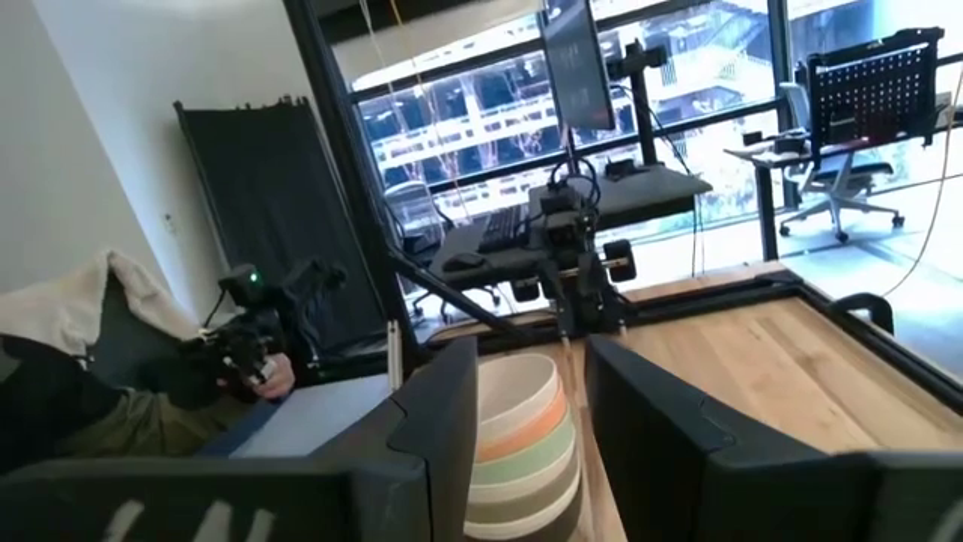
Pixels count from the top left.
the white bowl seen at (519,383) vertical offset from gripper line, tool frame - down: 23.6 centimetres
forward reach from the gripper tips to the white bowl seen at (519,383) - 34.7 centimetres
